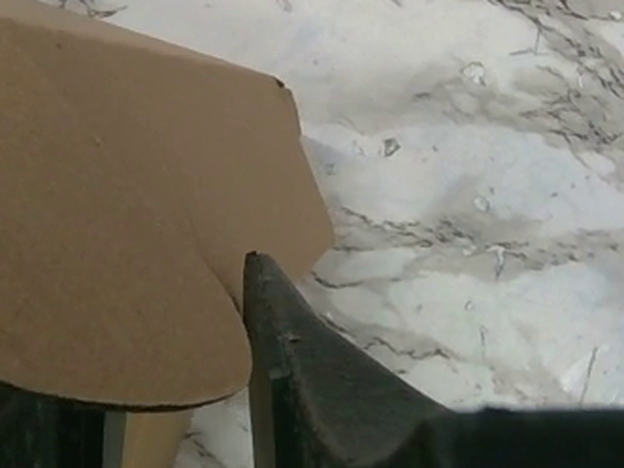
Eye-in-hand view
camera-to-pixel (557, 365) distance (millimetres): 317
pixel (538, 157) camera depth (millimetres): 329
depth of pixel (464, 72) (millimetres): 335
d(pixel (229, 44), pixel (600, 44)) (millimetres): 149
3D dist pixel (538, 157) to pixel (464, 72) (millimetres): 44
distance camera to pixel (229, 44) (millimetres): 342
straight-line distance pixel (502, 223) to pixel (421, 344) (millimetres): 56
